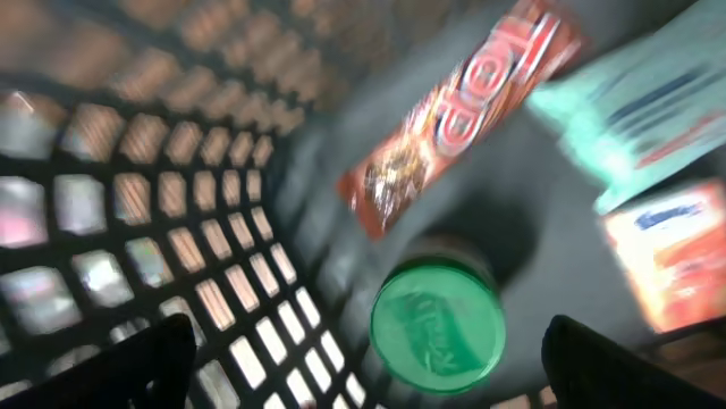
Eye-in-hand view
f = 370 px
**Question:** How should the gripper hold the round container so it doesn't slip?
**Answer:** Grip firmly around its sides.

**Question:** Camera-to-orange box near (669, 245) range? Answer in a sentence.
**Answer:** The camera is 199 mm from the orange box near (669, 245).

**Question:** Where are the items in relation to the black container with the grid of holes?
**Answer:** The items are lying inside the black container.

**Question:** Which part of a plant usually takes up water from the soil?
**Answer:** The roots usually take up water from the soil.

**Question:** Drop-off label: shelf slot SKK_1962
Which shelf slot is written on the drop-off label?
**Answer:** The label gives shelf slot SKK_1962.

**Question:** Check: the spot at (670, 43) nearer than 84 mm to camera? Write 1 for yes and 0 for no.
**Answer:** 0

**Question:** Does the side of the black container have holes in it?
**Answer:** Yes, its side has a grid of holes.

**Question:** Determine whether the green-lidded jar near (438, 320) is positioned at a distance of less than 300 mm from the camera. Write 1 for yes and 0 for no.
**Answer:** 1

